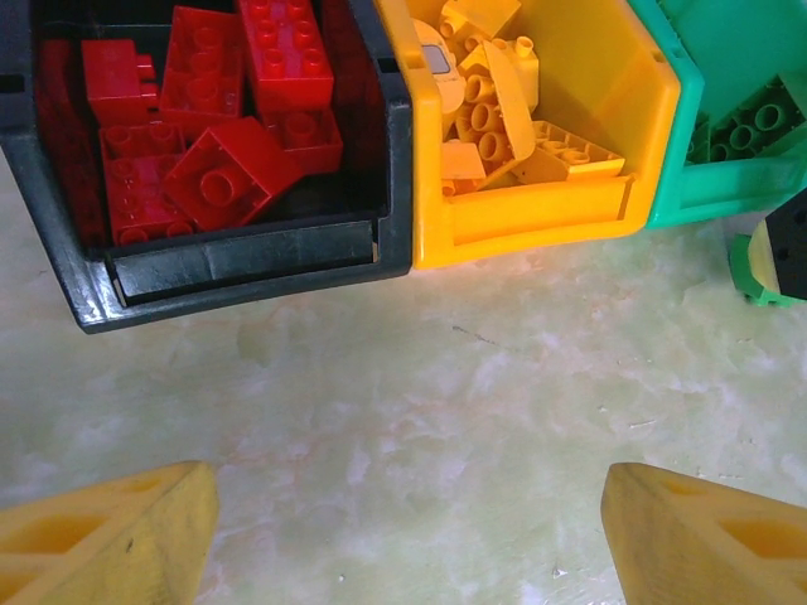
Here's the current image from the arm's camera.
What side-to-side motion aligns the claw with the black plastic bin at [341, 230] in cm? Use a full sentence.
To be in line with the black plastic bin at [341, 230], the fingertips should slide 3 cm to the left.
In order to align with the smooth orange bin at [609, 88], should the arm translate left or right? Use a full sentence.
To line up with the smooth orange bin at [609, 88], the gripper must shift right.
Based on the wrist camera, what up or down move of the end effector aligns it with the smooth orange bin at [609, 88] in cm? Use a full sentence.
The TCP, moving up or down in the tool frame to center on the smooth orange bin at [609, 88], needs to go 5 cm up.
